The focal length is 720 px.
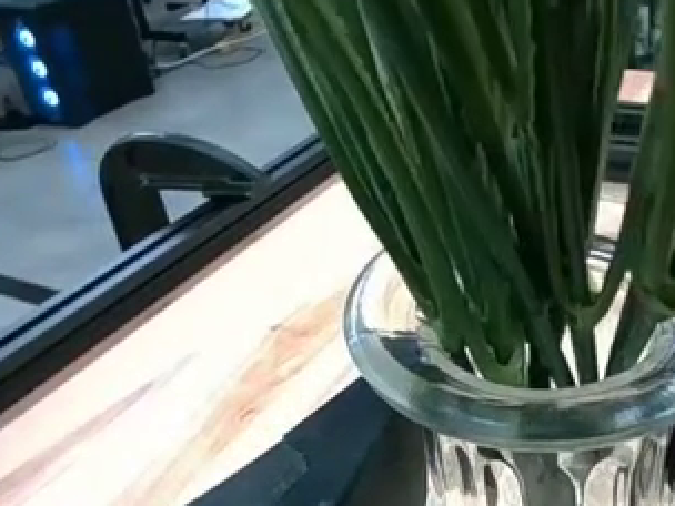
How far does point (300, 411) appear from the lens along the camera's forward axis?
0.27 meters

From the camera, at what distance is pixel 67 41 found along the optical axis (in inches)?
121.52

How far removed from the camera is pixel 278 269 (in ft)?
1.19

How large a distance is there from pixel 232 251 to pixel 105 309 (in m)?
0.07

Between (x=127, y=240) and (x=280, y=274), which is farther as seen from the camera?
(x=127, y=240)

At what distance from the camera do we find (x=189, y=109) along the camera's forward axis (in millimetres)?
3215

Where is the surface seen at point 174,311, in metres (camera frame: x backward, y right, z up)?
(-0.345, -0.071, -0.027)

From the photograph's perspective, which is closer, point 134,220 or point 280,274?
point 280,274

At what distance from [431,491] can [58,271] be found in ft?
7.32

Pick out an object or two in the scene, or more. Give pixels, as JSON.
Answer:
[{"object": "clear glass vase", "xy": [549, 438]}]

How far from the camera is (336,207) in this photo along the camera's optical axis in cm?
40.6

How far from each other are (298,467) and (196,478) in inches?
7.72

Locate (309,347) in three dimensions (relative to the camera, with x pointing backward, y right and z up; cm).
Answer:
(-30.4, -1.0, -3.9)

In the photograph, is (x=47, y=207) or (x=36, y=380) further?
(x=47, y=207)

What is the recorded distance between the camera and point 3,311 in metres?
2.04

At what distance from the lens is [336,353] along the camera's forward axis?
0.975ft

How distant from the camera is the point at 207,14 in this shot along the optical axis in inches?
157.91

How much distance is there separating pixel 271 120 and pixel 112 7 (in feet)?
2.76
